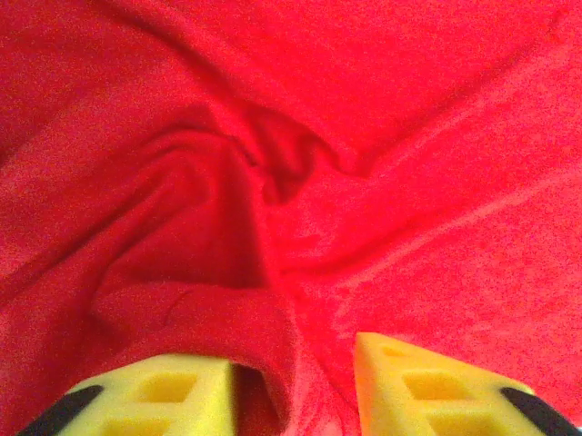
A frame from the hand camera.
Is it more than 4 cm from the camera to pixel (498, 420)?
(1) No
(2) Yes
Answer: 2
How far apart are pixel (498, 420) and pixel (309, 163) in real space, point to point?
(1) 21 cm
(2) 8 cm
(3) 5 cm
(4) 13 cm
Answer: 4
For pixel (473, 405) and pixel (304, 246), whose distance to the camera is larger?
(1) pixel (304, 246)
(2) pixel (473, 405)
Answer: 1
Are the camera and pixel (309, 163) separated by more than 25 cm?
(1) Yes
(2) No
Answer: 2
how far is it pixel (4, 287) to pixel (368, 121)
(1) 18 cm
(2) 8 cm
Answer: 1
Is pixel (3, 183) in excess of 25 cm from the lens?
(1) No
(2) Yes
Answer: 1
